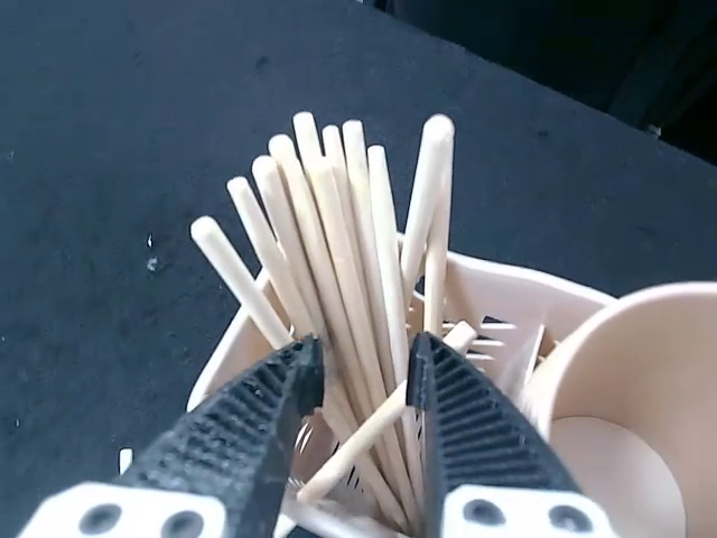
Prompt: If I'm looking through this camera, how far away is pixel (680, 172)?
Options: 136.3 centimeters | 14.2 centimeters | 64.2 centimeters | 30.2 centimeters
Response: 30.2 centimeters

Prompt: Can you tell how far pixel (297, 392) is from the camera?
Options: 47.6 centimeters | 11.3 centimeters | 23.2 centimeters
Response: 11.3 centimeters

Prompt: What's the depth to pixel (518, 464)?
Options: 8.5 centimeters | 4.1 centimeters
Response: 8.5 centimeters

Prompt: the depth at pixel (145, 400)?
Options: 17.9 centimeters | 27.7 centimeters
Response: 27.7 centimeters

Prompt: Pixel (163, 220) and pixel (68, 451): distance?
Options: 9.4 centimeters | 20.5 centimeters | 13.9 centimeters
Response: 13.9 centimeters

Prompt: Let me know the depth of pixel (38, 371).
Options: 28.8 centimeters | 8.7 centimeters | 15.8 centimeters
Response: 28.8 centimeters

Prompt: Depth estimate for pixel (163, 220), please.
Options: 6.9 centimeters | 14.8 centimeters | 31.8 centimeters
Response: 31.8 centimeters

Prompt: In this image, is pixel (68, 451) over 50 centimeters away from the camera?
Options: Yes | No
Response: No

